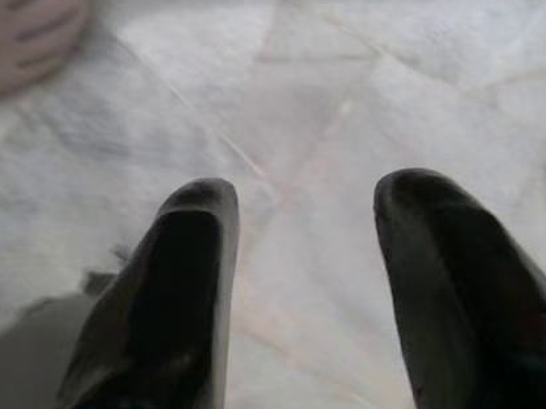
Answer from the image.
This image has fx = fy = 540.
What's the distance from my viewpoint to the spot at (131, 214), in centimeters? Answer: Around 62.4 cm.
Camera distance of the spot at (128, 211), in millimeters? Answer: Around 624 mm.
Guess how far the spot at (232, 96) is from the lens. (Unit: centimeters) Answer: Around 62.9 cm.
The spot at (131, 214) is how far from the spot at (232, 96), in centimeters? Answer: Around 18.4 cm.
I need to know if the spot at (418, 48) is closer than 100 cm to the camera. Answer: Yes.
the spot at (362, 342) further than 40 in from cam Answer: No.
